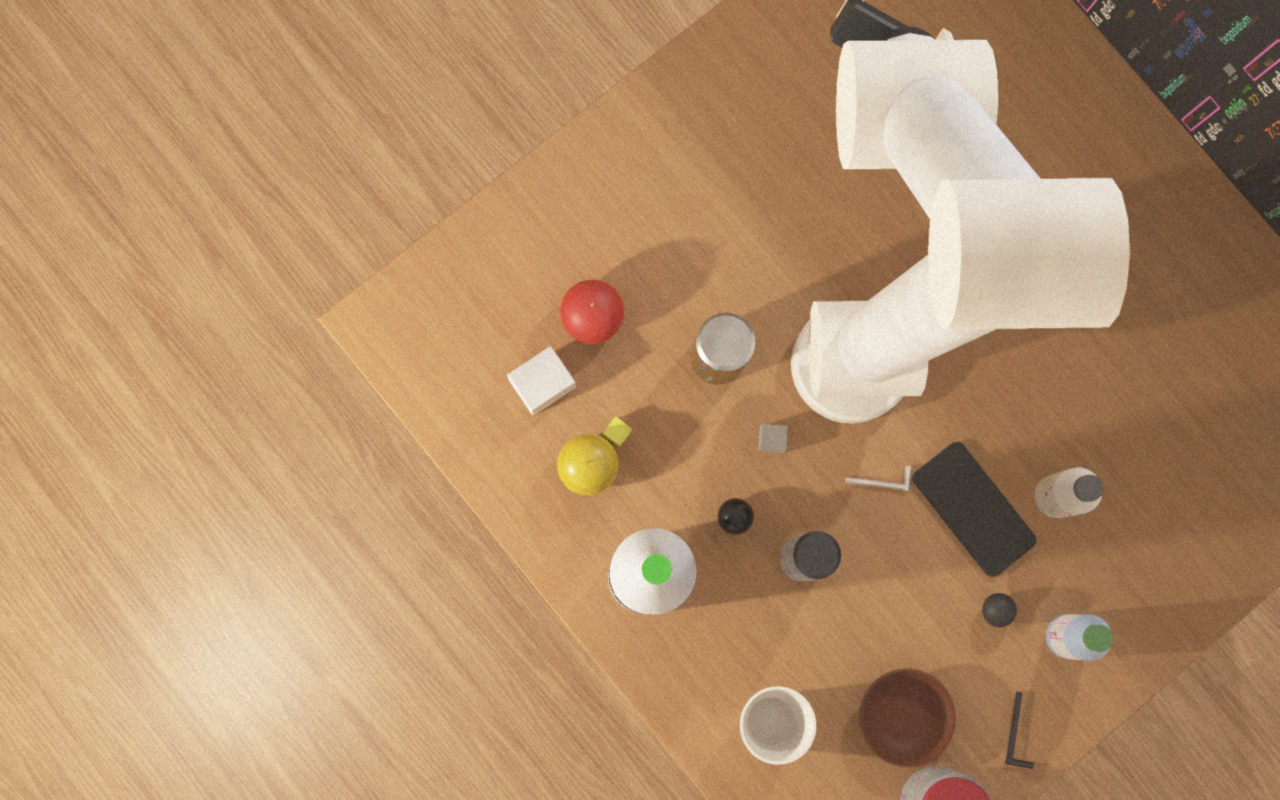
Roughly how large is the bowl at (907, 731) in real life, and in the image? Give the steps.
Physical span: about 11.1 cm
Edge pixels: (907, 668), (907, 766)
Apparent span = 766 - 668 = 98 px
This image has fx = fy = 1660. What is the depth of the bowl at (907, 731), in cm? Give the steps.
Depth = focal length * physical span / apparent span = 1660 * 11.1 / 98 = 188.0 cm
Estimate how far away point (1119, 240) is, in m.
1.139
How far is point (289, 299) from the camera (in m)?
2.825
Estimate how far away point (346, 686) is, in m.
2.747
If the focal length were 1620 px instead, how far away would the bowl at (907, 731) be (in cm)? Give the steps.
Depth = focal length * physical span / apparent span = 1620 * 11.1 / 98 = 183.5 cm
